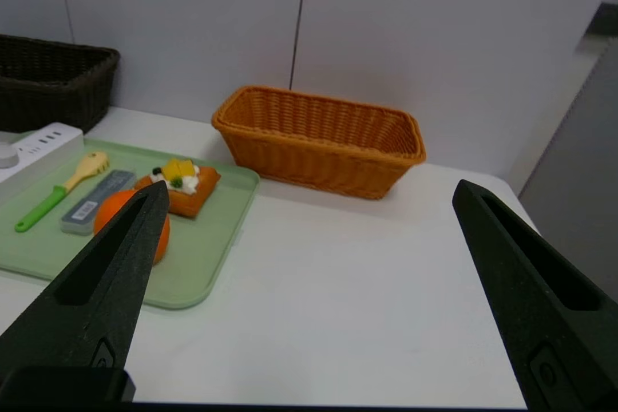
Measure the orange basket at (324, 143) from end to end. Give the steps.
Actual size ≈ 27.3 cm
Endpoints: (212, 123), (423, 161)
Size in the image = √((423 - 212)² + (161 - 123)²) = 214 px
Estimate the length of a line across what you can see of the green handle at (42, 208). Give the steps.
Actual size ≈ 7.6 cm
Endpoints: (19, 232), (64, 187)
Size in the image = √((64 - 19)² + (232 - 187)²) = 64 px
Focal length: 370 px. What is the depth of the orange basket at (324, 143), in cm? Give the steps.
Depth = focal length × actual size / size in the image = 370 × 27.3 / 214 = 47.2 cm
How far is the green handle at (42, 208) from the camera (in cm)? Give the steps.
Depth = focal length × actual size / size in the image = 370 × 7.6 / 64 = 43.9 cm
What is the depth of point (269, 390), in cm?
29.2
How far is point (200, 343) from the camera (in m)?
0.320
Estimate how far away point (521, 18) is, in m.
0.523
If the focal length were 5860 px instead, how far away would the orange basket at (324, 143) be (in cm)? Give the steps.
Depth = focal length × actual size / size in the image = 5860 × 27.3 / 214 = 747.6 cm
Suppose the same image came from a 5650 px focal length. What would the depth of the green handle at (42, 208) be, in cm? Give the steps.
Depth = focal length × actual size / size in the image = 5650 × 7.6 / 64 = 670.9 cm
